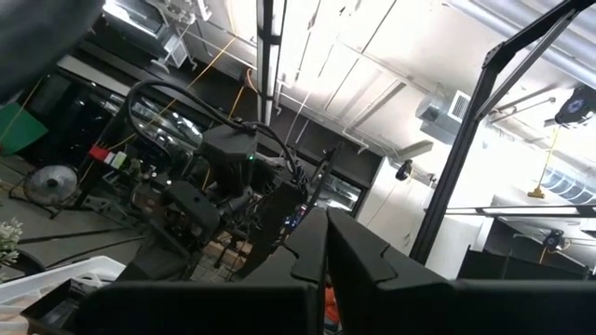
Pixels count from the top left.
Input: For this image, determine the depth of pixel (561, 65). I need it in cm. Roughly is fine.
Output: Its depth is about 160 centimetres.
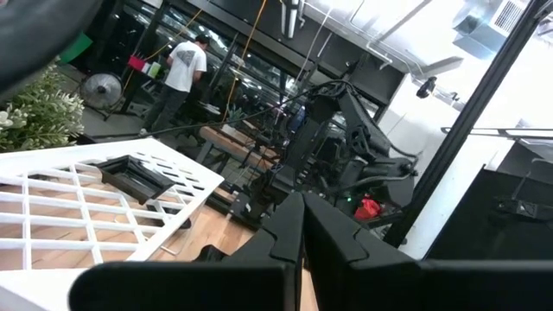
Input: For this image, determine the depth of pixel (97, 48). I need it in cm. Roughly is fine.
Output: Its depth is about 439 centimetres.
